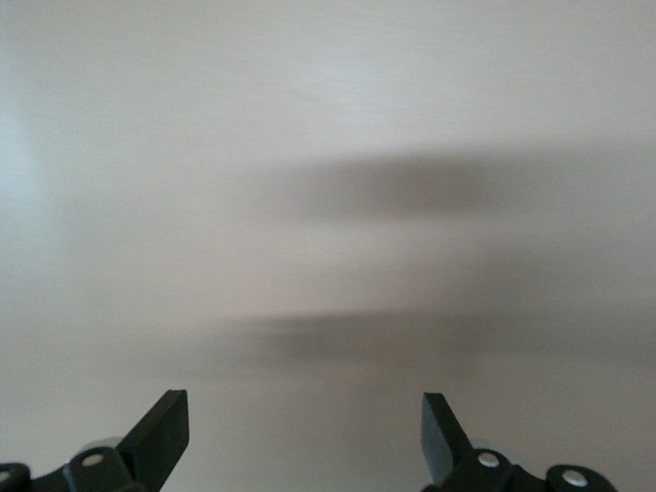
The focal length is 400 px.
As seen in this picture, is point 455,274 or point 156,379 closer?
point 455,274

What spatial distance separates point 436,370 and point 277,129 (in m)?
0.155

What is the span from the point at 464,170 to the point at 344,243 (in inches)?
2.71

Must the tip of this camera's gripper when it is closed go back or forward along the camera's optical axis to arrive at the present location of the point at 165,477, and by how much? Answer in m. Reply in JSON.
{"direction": "back", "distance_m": 0.034}

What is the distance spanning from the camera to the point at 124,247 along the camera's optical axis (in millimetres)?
233

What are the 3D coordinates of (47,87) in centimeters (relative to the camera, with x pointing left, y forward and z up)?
(15.3, 21.3, 8.8)

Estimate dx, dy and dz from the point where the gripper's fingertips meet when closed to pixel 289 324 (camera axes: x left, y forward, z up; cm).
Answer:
(1.4, 6.4, 2.0)

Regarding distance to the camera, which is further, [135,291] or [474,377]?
[135,291]

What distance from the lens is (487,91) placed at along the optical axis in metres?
0.177

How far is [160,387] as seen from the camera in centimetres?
25.9

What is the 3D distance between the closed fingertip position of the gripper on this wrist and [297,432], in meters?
0.100

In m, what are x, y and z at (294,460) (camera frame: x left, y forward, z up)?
(0.024, 0.256, -0.136)

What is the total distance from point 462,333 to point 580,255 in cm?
6.9

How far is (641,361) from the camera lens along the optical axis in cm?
19.9

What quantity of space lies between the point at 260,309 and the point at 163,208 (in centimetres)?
7.8

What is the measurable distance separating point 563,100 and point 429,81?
0.191ft

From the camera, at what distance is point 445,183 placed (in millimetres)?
191

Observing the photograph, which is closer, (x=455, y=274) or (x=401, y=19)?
(x=401, y=19)

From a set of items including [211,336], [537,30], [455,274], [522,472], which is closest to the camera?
[522,472]

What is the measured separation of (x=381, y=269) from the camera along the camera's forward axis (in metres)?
0.209

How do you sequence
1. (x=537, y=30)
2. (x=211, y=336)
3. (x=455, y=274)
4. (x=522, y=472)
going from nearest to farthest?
(x=522, y=472), (x=537, y=30), (x=455, y=274), (x=211, y=336)

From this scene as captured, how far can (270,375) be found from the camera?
241 millimetres

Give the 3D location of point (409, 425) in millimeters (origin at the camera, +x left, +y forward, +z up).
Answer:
(-46, 233, -103)

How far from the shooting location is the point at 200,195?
0.706 feet

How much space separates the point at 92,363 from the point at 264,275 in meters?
0.143

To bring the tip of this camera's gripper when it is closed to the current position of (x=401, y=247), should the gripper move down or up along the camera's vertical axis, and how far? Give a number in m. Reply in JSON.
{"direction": "up", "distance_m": 0.064}

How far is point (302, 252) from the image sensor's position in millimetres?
214
